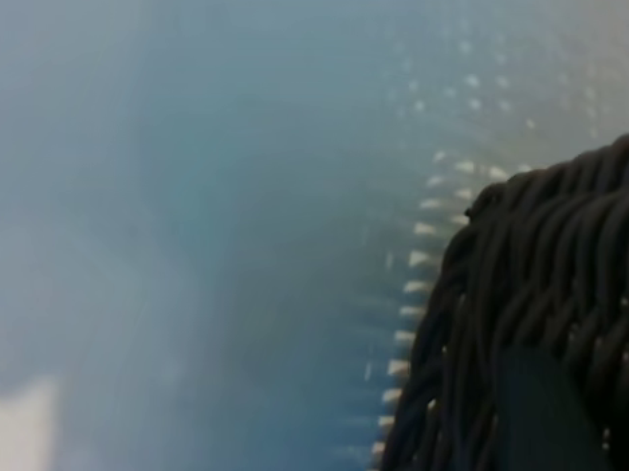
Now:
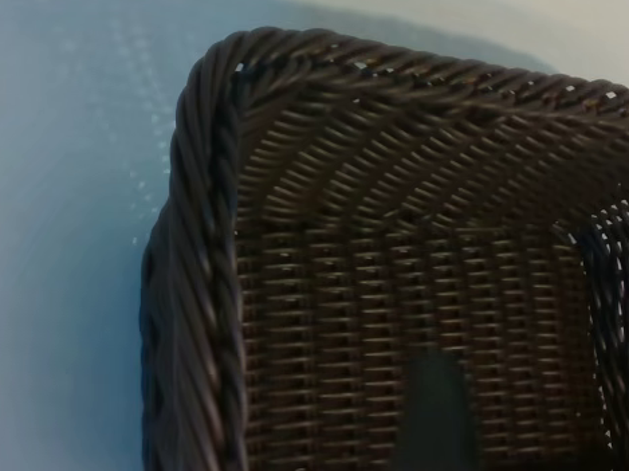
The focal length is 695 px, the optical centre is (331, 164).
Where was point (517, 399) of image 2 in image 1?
out of view
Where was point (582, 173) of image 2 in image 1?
out of view
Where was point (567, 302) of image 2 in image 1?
out of view
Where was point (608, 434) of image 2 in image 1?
out of view
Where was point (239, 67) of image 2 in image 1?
moved
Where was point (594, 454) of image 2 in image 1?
out of view
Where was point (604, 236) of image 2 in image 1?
out of view
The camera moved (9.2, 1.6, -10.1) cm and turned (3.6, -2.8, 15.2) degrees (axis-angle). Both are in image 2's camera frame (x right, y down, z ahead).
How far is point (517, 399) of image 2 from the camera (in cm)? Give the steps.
Same point in image 1: out of view, so can't triangulate
Depth ≈ 31.3 cm
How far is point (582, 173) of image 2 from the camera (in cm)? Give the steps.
Same point in image 1: out of view, so can't triangulate
Depth ≈ 29.6 cm
